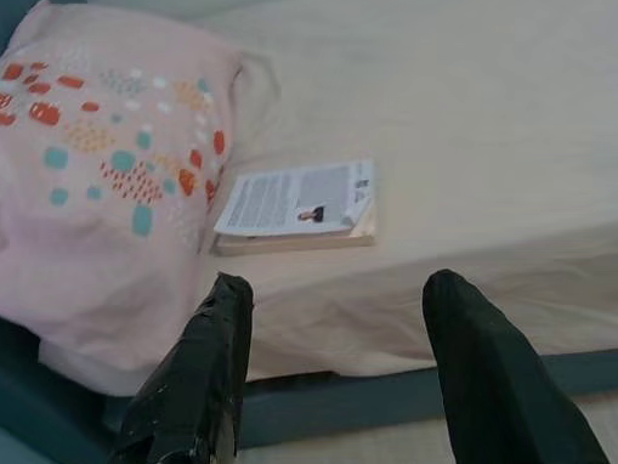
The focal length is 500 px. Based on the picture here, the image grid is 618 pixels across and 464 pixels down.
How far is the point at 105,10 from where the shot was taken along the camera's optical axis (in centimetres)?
83.2

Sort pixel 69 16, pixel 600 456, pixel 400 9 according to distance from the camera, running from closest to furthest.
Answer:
pixel 600 456 → pixel 69 16 → pixel 400 9

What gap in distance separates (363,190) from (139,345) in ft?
1.061

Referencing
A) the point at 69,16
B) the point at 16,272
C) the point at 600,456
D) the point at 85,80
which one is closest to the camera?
the point at 600,456

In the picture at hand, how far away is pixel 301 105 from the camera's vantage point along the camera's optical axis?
0.810m

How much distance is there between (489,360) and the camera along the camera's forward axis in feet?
0.246

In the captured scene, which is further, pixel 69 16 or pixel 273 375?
pixel 69 16

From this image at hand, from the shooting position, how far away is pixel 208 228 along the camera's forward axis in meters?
0.652

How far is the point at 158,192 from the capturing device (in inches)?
22.41

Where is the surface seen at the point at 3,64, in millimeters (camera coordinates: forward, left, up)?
(626, 395, 216)

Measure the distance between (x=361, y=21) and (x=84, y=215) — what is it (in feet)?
2.230

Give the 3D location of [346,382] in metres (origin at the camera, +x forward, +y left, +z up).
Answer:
(0.693, -0.052, -0.210)

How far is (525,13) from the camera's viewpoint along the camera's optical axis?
0.874 m

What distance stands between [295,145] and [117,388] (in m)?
0.424

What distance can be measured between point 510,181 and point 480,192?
0.040 meters

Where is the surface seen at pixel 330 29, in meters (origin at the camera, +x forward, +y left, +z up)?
(0.962, -0.041, 0.386)

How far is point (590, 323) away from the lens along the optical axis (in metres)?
0.613

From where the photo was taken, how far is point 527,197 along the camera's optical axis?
588mm

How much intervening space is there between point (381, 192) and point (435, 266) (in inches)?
4.99

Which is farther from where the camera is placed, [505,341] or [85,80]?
[85,80]

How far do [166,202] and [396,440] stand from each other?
0.560 meters

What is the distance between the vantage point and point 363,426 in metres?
0.831

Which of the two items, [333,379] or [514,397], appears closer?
[514,397]
